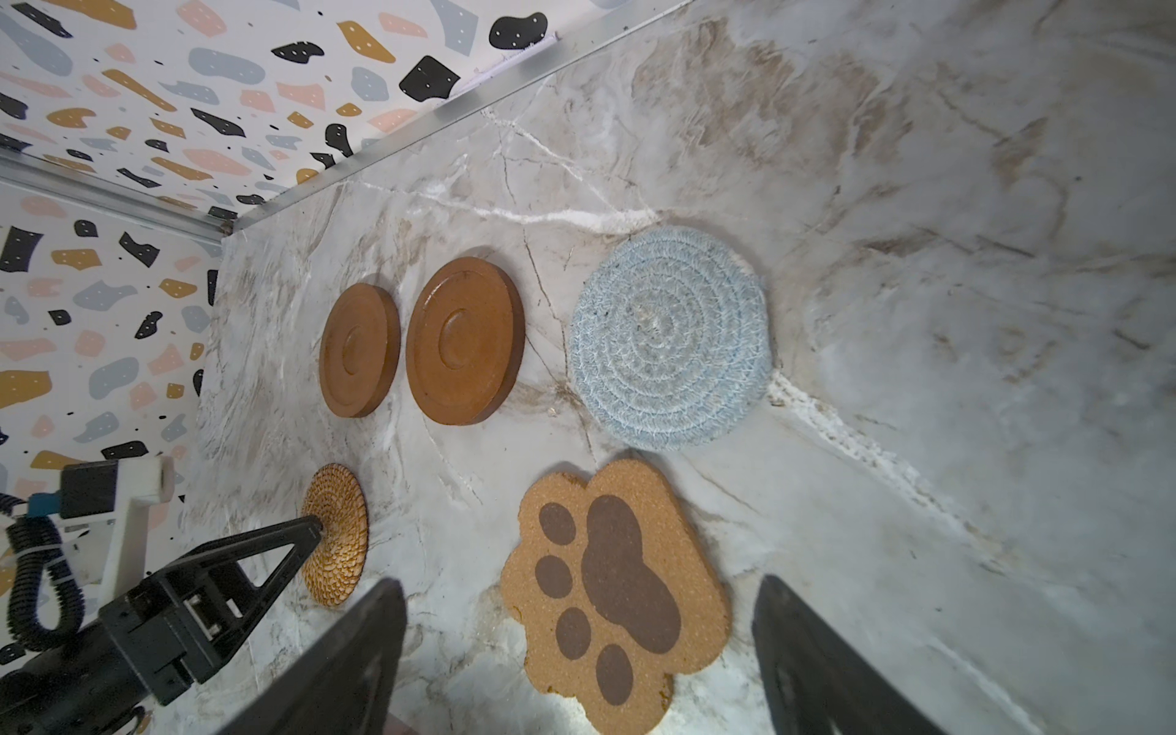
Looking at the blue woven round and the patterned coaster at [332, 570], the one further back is the patterned coaster.
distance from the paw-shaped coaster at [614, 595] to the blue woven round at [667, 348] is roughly one hundred fifteen millimetres
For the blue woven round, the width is one hundred two millimetres.
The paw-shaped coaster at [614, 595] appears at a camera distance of two hundred one millimetres.
